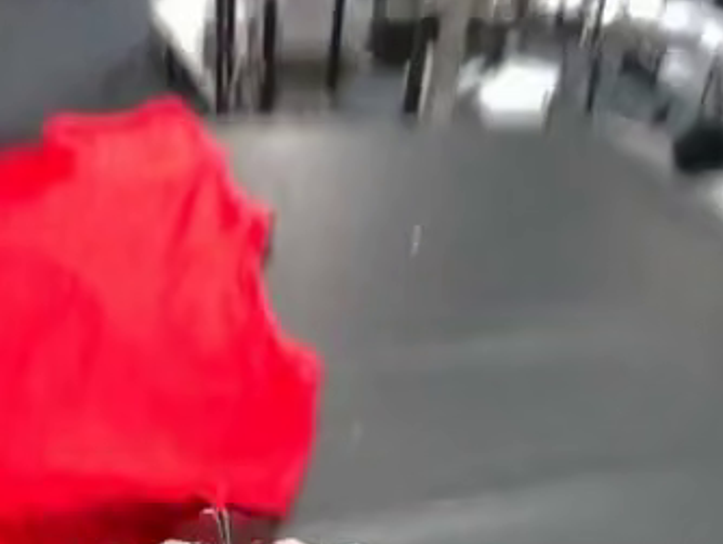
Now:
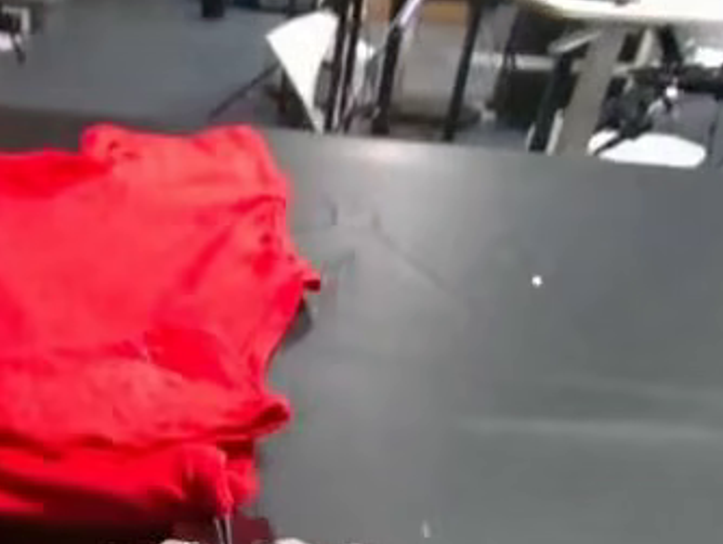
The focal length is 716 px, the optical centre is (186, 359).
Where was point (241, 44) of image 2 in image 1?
[121, 7]
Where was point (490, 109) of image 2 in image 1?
[367, 50]
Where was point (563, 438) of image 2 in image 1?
[446, 355]
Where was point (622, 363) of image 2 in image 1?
[484, 293]
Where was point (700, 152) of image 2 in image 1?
[554, 77]
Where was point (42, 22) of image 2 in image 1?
out of view
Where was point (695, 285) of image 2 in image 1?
[536, 223]
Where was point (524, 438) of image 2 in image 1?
[419, 359]
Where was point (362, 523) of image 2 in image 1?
[313, 435]
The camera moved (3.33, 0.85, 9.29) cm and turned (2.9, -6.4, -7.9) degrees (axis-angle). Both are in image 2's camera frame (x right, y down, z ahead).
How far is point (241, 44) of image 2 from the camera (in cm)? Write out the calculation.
In image 1: (121, 7)
Lens distortion: small
With the camera's turn undone = (121, 7) rotated by (-2.9, 6.4, 7.9) degrees = (247, 51)
Shift in y = 51 − 44 = 7 px, too small to triangulate
Depth by eye ≈ 469.2 cm
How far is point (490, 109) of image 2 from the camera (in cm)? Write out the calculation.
In image 1: (367, 50)
Lens distortion: small
With the camera's turn undone = (367, 50) rotated by (-2.9, 6.4, 7.9) degrees = (490, 115)
Shift in y = 115 − 109 = 6 px, too small to triangulate
Depth by eye ≈ 354.7 cm
